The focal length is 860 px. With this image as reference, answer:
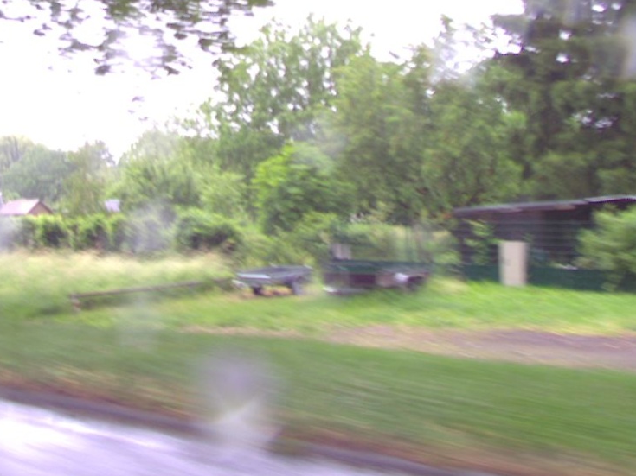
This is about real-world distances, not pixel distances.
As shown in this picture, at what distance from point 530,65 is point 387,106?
558cm

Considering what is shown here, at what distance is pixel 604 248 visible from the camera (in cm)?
2482

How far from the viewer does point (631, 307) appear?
20.3 metres

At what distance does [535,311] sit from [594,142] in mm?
15351

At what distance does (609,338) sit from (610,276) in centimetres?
766

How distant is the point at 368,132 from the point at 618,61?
976cm

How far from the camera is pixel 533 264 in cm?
2563

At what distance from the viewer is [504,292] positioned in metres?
24.2

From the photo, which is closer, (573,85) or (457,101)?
(573,85)

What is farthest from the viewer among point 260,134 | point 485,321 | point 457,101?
point 260,134

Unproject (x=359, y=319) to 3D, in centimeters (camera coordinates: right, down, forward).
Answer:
(83, 172, 1940)

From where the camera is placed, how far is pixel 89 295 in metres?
21.0

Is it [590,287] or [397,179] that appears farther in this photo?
[397,179]

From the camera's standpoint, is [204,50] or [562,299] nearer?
[204,50]

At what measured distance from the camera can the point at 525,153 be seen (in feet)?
117

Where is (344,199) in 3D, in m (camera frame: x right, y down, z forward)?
(0.99, -1.60, 36.68)

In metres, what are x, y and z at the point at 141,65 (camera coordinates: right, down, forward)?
(-3.14, -3.01, 15.10)

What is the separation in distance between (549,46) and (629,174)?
531cm

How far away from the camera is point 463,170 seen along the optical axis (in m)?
42.1

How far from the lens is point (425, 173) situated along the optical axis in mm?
38141

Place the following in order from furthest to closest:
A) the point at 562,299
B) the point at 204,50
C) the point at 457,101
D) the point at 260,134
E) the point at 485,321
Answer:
1. the point at 260,134
2. the point at 457,101
3. the point at 562,299
4. the point at 485,321
5. the point at 204,50

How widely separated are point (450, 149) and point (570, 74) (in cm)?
551

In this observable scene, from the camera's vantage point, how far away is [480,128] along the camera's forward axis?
3483cm
